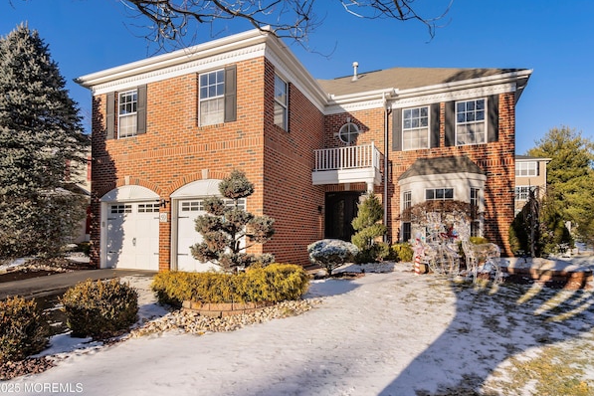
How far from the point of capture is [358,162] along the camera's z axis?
1186 centimetres

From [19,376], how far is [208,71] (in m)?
8.69

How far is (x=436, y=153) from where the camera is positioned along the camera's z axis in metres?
12.2

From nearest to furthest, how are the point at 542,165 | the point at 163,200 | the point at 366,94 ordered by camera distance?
the point at 163,200, the point at 366,94, the point at 542,165

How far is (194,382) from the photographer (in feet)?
10.3

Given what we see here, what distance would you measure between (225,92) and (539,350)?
9082 millimetres

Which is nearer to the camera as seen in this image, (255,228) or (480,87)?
(255,228)

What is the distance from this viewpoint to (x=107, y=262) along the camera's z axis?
11.4 meters

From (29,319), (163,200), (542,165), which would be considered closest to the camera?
(29,319)

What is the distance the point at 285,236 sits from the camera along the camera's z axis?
10.0m

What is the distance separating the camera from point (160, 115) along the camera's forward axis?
35.0 feet

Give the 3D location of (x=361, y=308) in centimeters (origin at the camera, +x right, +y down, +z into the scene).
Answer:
(114, 194, 576)

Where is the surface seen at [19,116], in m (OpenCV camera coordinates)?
(-8.68, -2.54, 10.40)

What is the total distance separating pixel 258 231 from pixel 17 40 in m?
10.6

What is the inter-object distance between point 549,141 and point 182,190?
32241 millimetres

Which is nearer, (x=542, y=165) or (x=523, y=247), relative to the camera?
(x=523, y=247)

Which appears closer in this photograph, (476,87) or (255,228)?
(255,228)

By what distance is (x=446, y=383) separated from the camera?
319 cm

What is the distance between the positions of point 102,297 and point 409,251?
9.10 m

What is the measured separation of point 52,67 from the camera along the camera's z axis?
1101 centimetres

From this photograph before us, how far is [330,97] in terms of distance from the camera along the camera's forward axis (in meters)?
13.3

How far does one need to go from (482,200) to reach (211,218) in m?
9.52

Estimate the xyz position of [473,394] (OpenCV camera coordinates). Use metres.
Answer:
(1.62, 1.80, 3.00)
